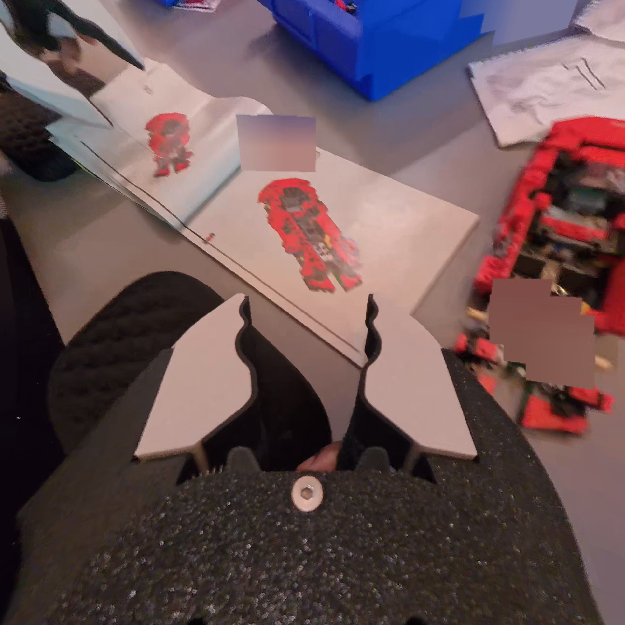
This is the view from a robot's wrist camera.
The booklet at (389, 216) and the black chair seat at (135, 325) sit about 0.19 m from each other.
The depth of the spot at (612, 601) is 0.11 m.
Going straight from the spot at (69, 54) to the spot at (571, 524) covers 0.47 m.
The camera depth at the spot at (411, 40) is 0.20 m.
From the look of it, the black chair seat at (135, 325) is 0.17 m from the camera.
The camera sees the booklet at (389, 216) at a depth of 0.19 m.
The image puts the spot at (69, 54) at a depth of 0.23 m.
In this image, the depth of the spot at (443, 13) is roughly 0.19 m.
